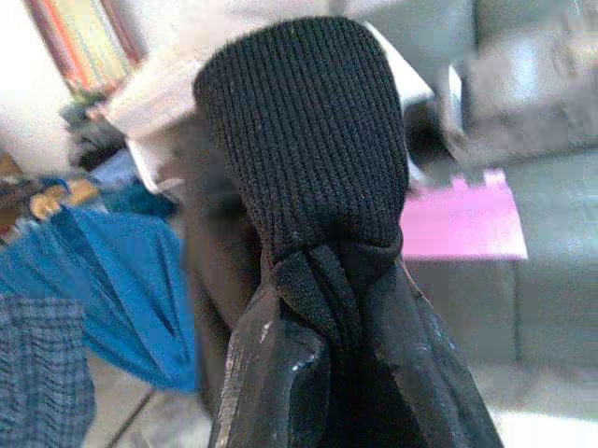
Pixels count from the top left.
The estimated depth of the surface at column 39, row 323 from the camera is 0.610 metres.
The Euclidean distance from the surface at column 92, row 260 to the surface at column 341, row 334 measures 0.884 metres.
The surface at column 341, row 334 appears at a camera distance of 0.063 metres.
The surface at column 235, row 55 and the surface at column 251, row 133 sit about 0.017 metres from each other.
In this image, the depth of the surface at column 92, row 260 is roughly 0.817 metres.
Between the surface at column 235, row 55 and the surface at column 152, row 265, the greater distance from the camera belongs to the surface at column 152, row 265.
